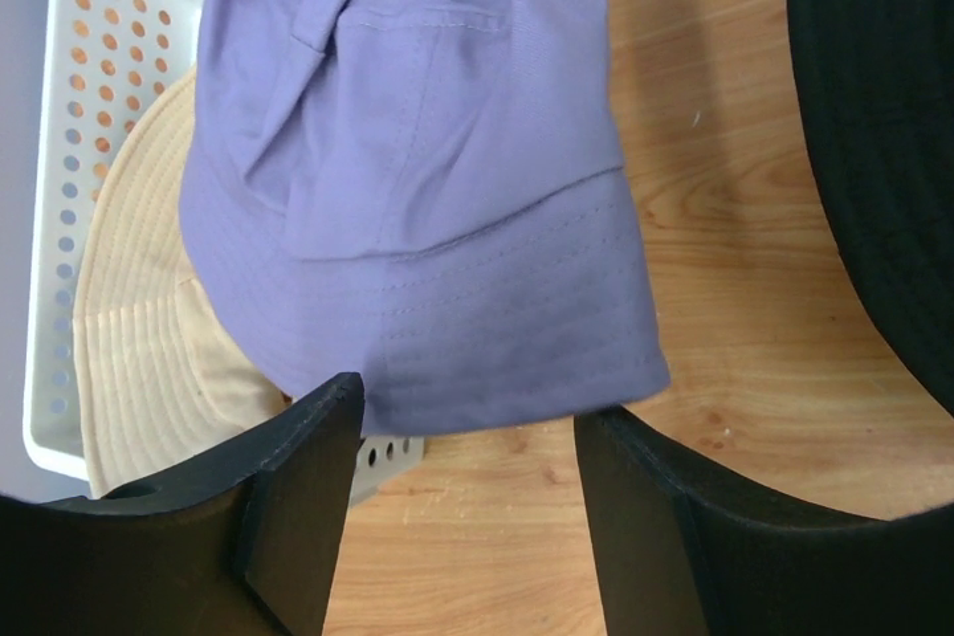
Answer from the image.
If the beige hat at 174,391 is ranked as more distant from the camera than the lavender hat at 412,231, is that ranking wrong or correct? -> correct
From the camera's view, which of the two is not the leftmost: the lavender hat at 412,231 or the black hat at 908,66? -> the black hat
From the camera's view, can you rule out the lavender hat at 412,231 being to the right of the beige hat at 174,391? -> no
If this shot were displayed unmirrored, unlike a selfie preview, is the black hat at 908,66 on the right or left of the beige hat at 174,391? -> right
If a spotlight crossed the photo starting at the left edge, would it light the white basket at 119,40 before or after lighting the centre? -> before
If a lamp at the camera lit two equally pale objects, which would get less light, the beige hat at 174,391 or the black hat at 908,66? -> the beige hat
